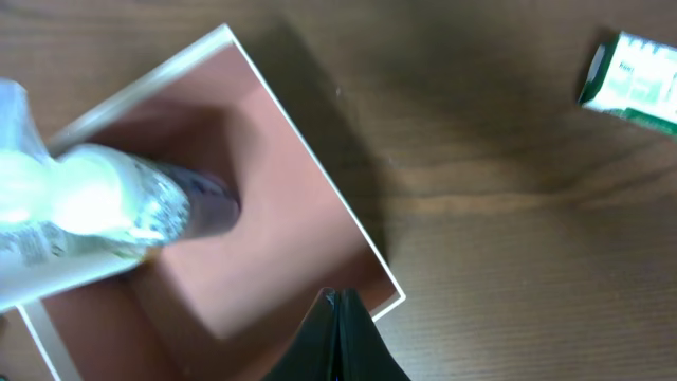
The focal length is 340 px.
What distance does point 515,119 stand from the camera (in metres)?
0.282

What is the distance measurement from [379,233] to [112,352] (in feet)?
0.691

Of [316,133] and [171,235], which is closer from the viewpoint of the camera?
[171,235]

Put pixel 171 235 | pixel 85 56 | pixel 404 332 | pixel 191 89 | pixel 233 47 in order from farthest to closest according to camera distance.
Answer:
pixel 85 56 → pixel 404 332 → pixel 191 89 → pixel 233 47 → pixel 171 235

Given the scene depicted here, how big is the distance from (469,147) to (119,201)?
0.812 feet

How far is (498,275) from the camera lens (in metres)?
0.272

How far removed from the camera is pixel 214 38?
8.07 inches

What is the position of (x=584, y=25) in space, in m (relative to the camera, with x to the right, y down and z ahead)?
(0.209, -0.137, 0.285)

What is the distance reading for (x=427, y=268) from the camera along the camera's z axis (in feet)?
0.904

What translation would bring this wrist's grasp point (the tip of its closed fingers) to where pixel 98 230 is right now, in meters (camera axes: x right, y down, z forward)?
(-0.112, -0.015, 0.067)

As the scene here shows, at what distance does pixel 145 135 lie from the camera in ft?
0.834

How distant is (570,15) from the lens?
286mm

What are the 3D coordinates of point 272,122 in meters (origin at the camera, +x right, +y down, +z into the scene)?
(-0.053, -0.056, 0.290)

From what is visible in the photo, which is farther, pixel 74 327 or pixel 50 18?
pixel 50 18

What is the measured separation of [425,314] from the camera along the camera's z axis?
27.3 centimetres

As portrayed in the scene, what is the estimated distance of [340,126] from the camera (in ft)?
0.946

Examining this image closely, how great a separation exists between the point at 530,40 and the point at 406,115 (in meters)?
0.123

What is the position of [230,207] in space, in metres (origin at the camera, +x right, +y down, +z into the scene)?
(-0.082, 0.015, 0.268)

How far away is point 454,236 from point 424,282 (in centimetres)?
4.4

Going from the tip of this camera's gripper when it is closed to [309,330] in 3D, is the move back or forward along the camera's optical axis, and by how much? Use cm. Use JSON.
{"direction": "back", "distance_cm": 2.3}

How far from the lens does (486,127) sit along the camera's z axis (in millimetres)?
282

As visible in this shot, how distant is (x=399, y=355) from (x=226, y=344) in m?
0.139

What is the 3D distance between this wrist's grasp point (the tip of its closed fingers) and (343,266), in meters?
0.184

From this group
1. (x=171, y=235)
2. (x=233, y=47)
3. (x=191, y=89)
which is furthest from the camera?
(x=191, y=89)

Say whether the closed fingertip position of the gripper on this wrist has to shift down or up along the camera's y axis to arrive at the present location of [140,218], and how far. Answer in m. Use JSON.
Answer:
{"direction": "up", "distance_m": 0.020}

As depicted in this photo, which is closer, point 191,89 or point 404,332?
point 191,89

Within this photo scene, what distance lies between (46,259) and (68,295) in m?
0.058
